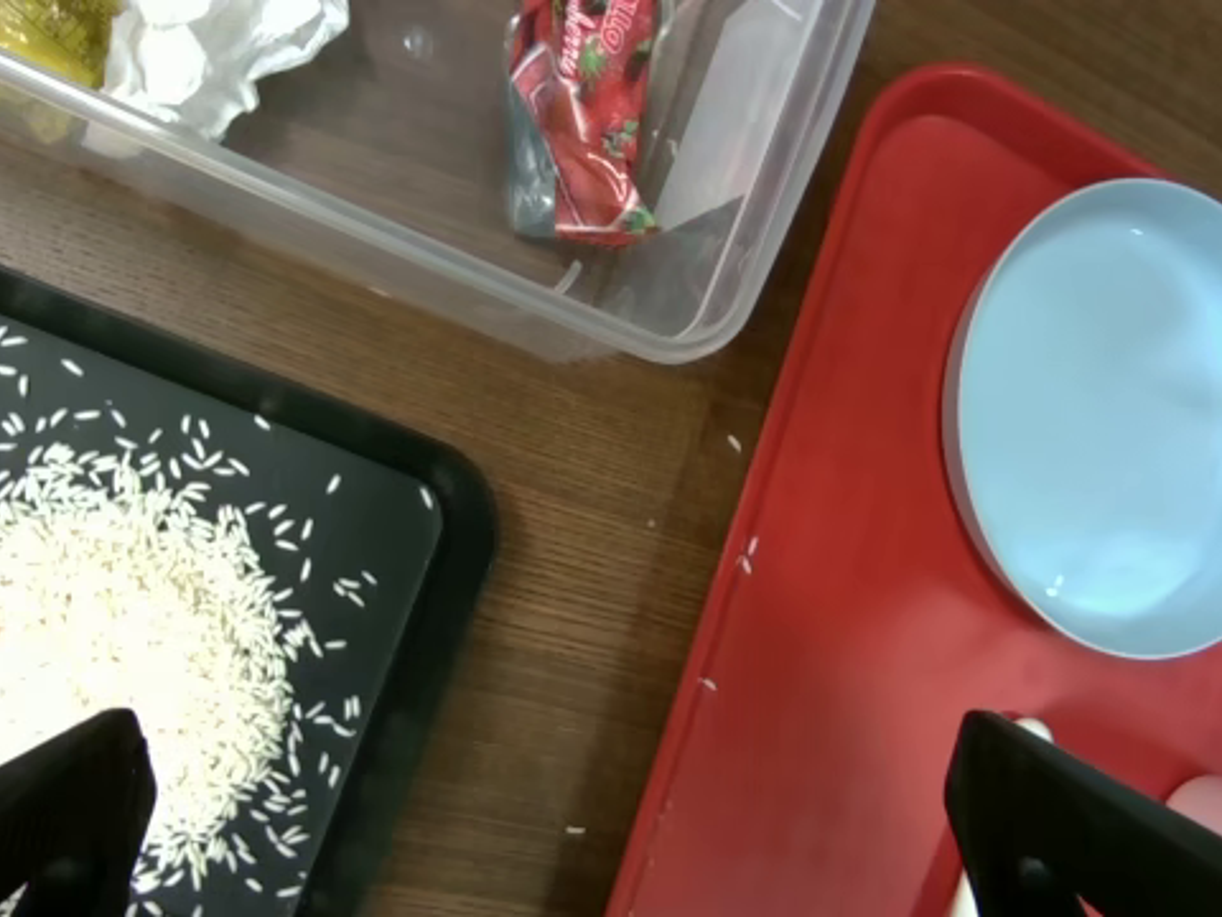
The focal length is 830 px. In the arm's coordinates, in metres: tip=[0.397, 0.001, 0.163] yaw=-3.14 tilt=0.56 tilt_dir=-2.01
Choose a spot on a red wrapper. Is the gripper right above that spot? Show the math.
Red wrapper: at (581, 115)
Where the gripper would land: (413, 589)
Gap right in the image ≈ 0.044 m
Gap up in the image ≈ 0.144 m
Image right, in the arm's axes = (cos(yaw), sin(yaw)) = (cos(-3.14), sin(-3.14)) = (-1.000, -0.002)
Image up, in the arm's axes = (-sin(yaw), cos(yaw)) = (0.002, -1.000)
Move = gap right · image right + gap up · image up = 0.044 · (-1.000, -0.002) + 0.144 · (0.002, -1.000) = (-0.044, -0.144) m
Target = tip + move = (0.397, 0.001) + (-0.044, -0.144) = (0.353, -0.143) m
Length of the move = √((-0.044)² + (-0.144)²) = 0.151 m
Lined up (within 0.02 m)? 0.151 ≥ 0.02, so no
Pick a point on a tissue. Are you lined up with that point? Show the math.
Tissue: at (212, 39)
Where the gripper would land: (413, 589)
Gap right in the image ≈ -0.059 m
Gap up in the image ≈ 0.148 m
Image right, in the arm's axes = (cos(yaw), sin(yaw)) = (cos(-3.14), sin(-3.14)) = (-1.000, -0.002)
Image up, in the arm's axes = (-sin(yaw), cos(yaw)) = (0.002, -1.000)
Move = gap right · image right + gap up · image up = -0.059 · (-1.000, -0.002) + 0.148 · (0.002, -1.000) = (0.059, -0.148) m
Target = tip + move = (0.397, 0.001) + (0.059, -0.148) = (0.456, -0.147) m
Length of the move = √(0.059² + (-0.148)²) = 0.159 m
Lined up (within 0.02 m)? 0.159 ≥ 0.02, so no
